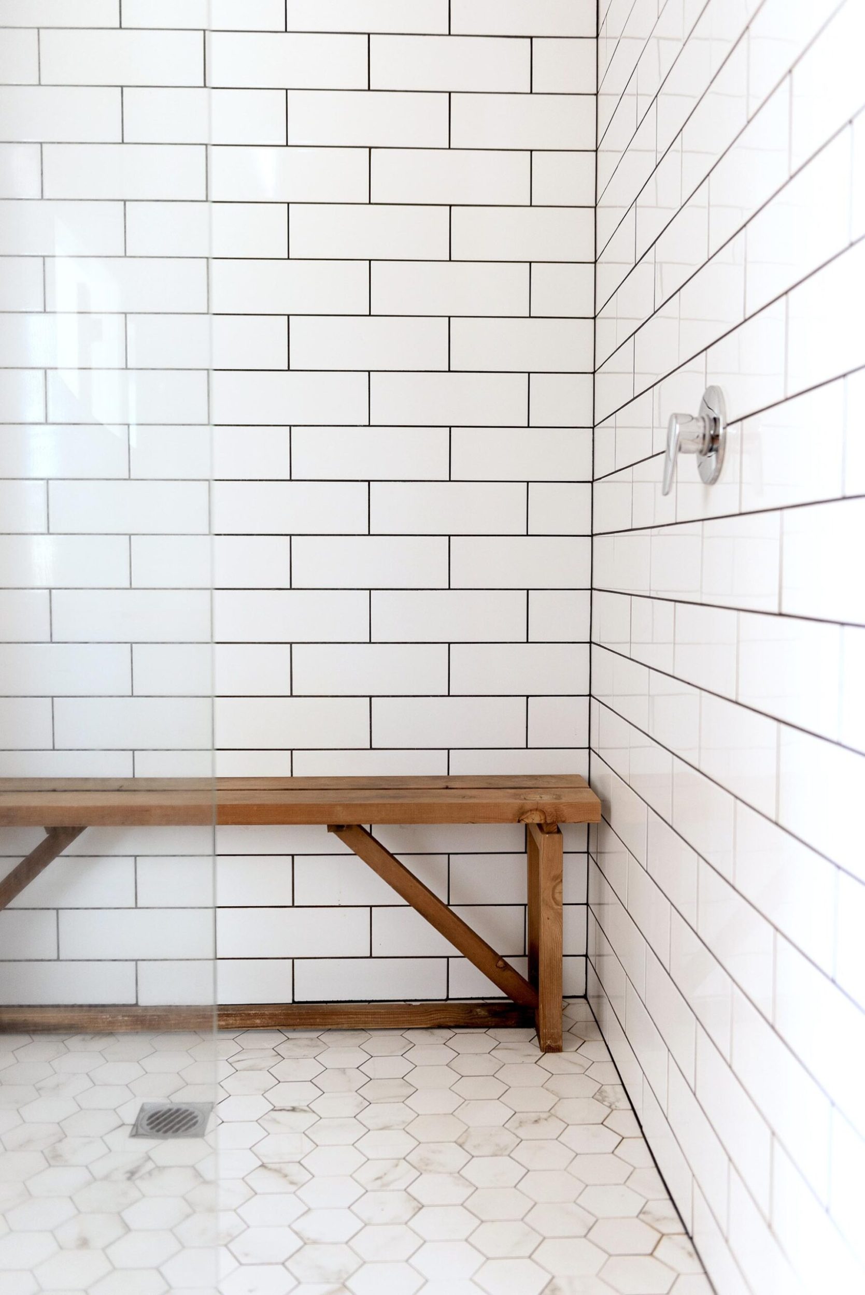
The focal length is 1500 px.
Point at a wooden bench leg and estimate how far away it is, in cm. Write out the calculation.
Position in the image: (546, 931)
Edges: (540, 828), (551, 1050)
Span in pixels = sqrt((551 - 540)^2 + (1050 - 828)^2) = 222 px
Physical span ≈ 40.1 cm
Depth = focal length * physical span / span in pixels = 1500 * 40.1 / 222 = 270.9 cm
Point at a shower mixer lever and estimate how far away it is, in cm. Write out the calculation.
Position in the image: (698, 439)
Edges: (668, 493), (719, 387)
Span in pixels = sqrt((719 - 668)^2 + (493 - 387)^2) = 118 px
Physical span ≈ 15.2 cm
Depth = focal length * physical span / span in pixels = 1500 * 15.2 / 118 = 193.2 cm
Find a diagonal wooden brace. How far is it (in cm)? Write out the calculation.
Position in the image: (437, 915)
Edges: (330, 826), (535, 1005)
Span in pixels = sqrt((535 - 330)^2 + (1005 - 826)^2) = 272 px
Physical span ≈ 49.7 cm
Depth = focal length * physical span / span in pixels = 1500 * 49.7 / 272 = 274.1 cm
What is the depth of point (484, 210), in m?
2.82
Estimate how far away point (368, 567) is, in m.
2.86
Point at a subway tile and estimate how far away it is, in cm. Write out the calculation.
Position in the image: (734, 1120)
Edges: (698, 1032), (768, 1211)
Span in pixels = sqrt((768 - 698)^2 + (1211 - 1032)^2) = 192 px
Physical span ≈ 24.0 cm
Depth = focal length * physical span / span in pixels = 1500 * 24.0 / 192 = 187.5 cm
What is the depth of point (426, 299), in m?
2.83
